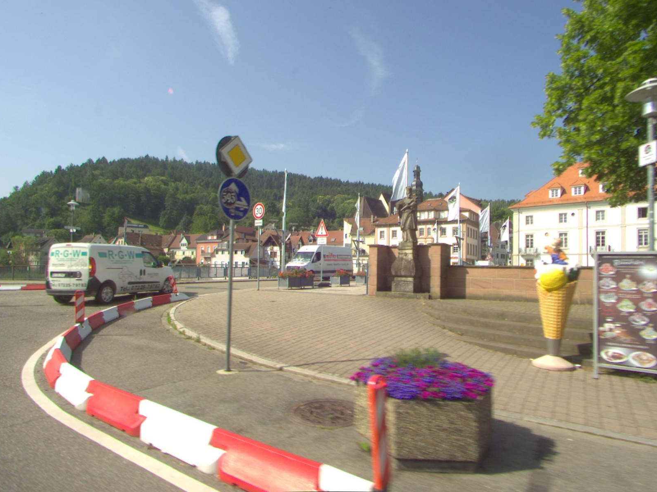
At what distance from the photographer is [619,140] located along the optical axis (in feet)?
23.6

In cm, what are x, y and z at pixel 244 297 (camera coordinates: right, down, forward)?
(-271, 162, 1303)

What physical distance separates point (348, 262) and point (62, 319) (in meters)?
24.5

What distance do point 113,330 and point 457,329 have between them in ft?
23.3

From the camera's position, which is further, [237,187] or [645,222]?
[645,222]

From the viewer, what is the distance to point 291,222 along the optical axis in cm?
3406

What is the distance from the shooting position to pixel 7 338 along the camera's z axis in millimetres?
7331

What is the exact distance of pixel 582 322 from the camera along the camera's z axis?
23.4ft

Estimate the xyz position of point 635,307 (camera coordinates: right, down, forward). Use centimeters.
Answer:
(427, 82, 556)

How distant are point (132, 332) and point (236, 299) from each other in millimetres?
4754

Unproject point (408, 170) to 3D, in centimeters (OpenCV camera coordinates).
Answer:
(545, -490, 2744)

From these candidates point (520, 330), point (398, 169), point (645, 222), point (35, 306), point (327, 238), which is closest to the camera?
point (520, 330)

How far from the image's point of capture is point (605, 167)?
8303 mm

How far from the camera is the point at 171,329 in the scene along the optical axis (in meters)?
8.59

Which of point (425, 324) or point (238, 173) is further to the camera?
point (425, 324)

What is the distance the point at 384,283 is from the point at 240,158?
8.62 meters

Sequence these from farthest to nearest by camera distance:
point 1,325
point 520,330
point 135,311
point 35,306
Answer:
point 35,306, point 135,311, point 1,325, point 520,330

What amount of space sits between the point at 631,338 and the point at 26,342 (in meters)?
9.61

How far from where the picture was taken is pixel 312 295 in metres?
13.4

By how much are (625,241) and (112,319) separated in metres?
60.5

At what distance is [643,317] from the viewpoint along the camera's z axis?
18.0ft

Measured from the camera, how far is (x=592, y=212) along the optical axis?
5445 centimetres

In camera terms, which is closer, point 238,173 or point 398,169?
point 238,173
